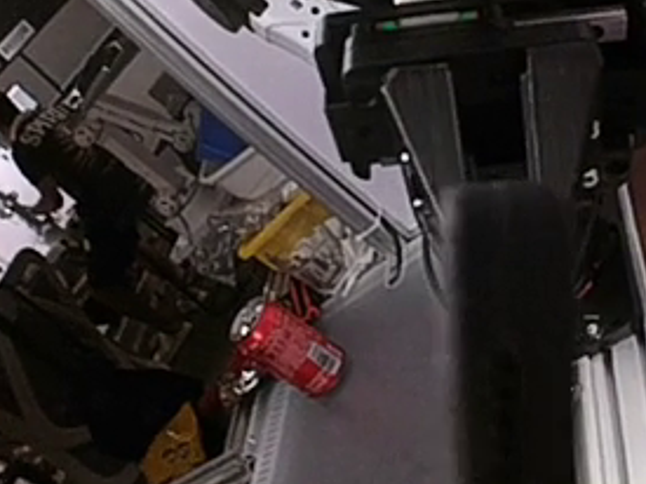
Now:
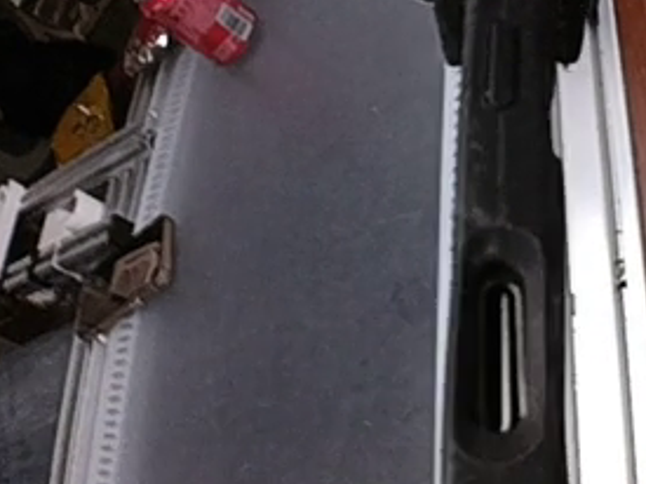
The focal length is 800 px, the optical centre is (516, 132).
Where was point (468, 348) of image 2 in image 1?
on the gripper
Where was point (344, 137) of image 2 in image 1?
[432, 458]
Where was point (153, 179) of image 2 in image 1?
out of view
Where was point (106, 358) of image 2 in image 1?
out of view
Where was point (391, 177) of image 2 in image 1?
out of view
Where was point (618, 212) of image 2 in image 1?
out of view
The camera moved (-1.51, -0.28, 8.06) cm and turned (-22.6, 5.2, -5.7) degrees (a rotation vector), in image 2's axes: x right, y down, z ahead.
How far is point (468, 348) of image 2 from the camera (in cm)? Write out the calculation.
Match in image 1: it moves with the camera, so can't triangulate
Depth ≈ 7.6 cm
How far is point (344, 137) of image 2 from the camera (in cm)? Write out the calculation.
Match in image 1: (432, 458)
Lens distortion: too large to triangulate
Depth ≈ 57.8 cm
